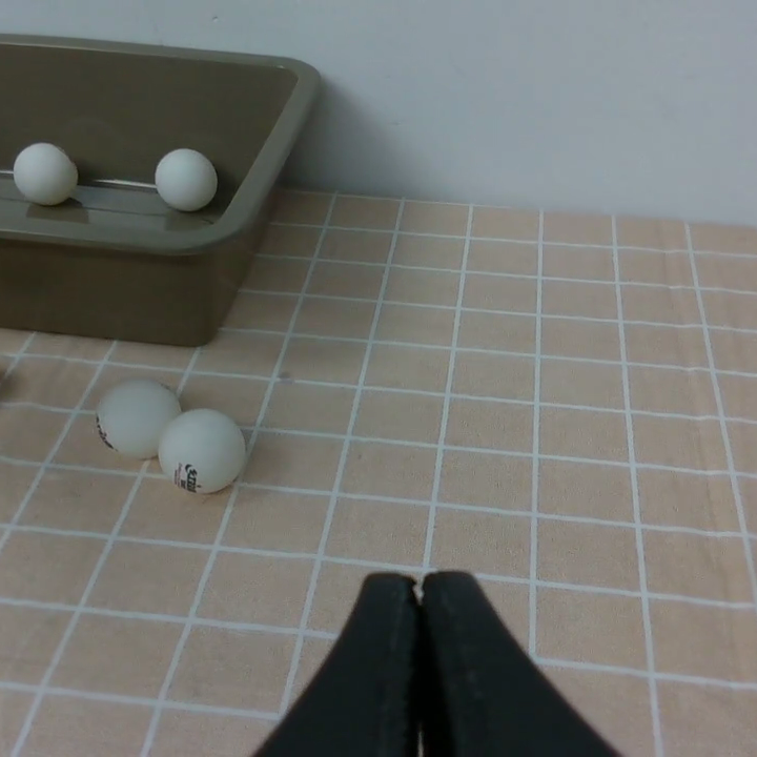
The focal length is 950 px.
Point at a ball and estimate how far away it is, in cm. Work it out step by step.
Location: (201, 453)
Opposite edges: (171, 422), (233, 479)
Apparent size = √((233 - 171)² + (479 - 422)²) = 84 px
Real size ≈ 3.9 cm
Distance from the camera = focal length · real size / apparent size = 950 · 3.9 / 84 = 44.1 cm
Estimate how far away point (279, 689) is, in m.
0.384
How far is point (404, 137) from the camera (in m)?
0.639
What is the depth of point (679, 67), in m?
0.575
